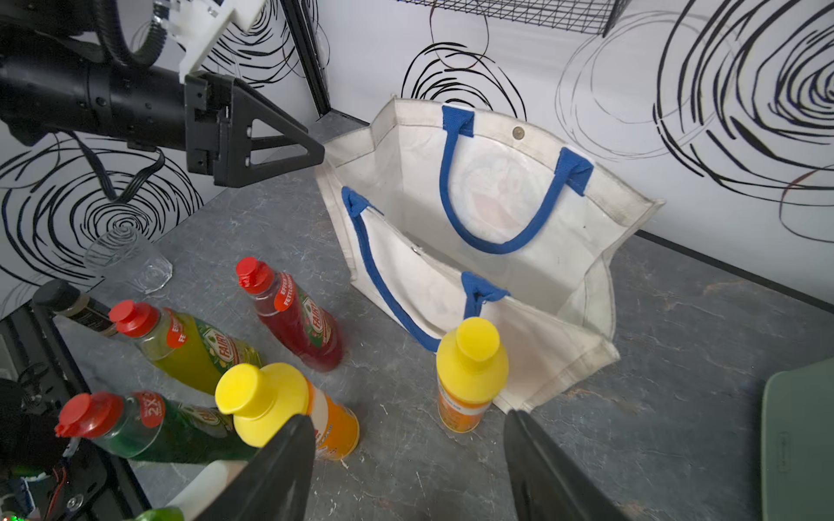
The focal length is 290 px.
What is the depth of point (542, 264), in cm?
37.5
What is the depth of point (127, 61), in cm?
20.0
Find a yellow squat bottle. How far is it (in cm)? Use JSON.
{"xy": [473, 364], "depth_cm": 18.4}
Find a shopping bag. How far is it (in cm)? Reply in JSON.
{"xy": [482, 223], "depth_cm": 43.0}
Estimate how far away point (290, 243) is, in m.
0.564
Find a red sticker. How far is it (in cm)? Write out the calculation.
Position in the image: (152, 404)
Endpoints: (147, 391), (156, 426)
Size in pixels = sqrt((156 - 147)**2 + (426 - 391)**2) = 36 px
Physical size ~ 3.1 cm
Depth = focal length * physical size / size in pixels = 290 * 3.1 / 36 = 25.0 cm
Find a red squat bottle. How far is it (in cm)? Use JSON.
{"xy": [305, 328], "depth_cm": 34.2}
